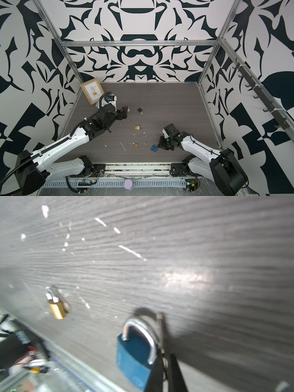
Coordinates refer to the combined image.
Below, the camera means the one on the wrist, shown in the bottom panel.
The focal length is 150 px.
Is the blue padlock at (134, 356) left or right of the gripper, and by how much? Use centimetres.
Looks like 2.1 cm to the left.
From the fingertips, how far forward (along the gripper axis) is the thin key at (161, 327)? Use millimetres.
It's 10 mm.
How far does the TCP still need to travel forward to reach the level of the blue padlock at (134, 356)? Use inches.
The blue padlock at (134, 356): 0.3 in.
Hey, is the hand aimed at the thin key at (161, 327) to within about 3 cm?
yes
